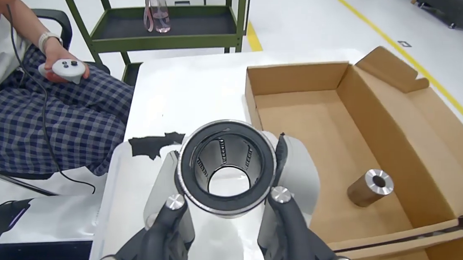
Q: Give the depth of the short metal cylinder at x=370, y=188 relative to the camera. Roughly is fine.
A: 25 centimetres.
